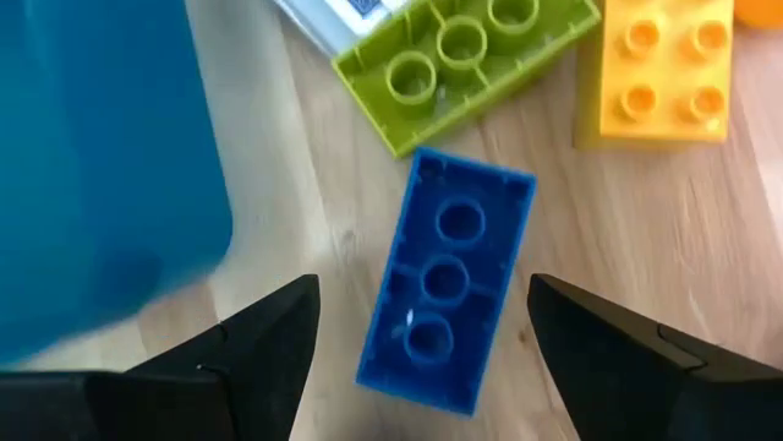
Q: Please tell me if, in the camera image, the end effector must shift up or down to be aimed at the yellow brick at <653, 67>. Reply in plain English.
A: In image space, the end effector points at the yellow brick at <653, 67> after moving up.
Q: Are my fingertips within 5 in of the green brick at <444, 60>? Answer yes or no.
A: yes
Q: Looking at this photo, what's the depth of the blue brick at <469, 197>? Reply in plain English.
A: The depth of the blue brick at <469, 197> is 4.1 in.
Q: remaining end effector advance to the yellow brick at <653, 67>? Reply in plain English.
A: Looking down the gripper's axis, the fingertips are behind the yellow brick at <653, 67> by 0.5 in.
Q: is it lined up with the blue brick at <469, 197> within 0.6 in or not
Answer yes or no.
A: no
Q: Does the yellow brick at <653, 67> appear on the right-hand side relative to the gripper? Answer yes or no.
A: yes
